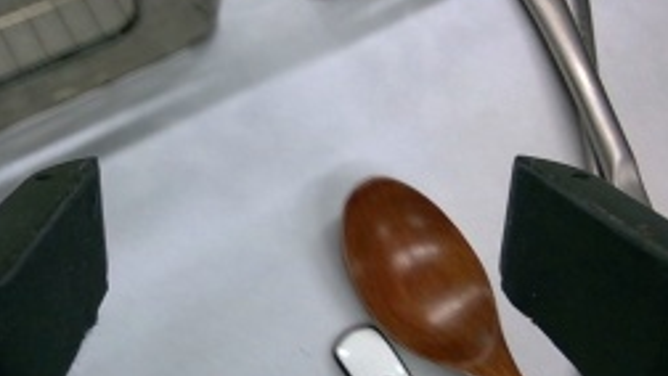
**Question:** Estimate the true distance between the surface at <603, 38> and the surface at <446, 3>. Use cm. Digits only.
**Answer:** 6.9

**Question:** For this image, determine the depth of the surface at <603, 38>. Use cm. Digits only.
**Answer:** 25.0

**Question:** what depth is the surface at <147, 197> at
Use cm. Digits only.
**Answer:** 18.3

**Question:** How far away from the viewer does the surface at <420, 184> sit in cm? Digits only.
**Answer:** 21.2

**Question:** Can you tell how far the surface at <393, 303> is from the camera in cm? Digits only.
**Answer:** 18.4

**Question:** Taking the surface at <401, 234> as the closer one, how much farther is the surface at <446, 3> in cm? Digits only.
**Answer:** 5.1

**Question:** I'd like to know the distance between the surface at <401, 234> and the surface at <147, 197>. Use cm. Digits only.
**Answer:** 8.2

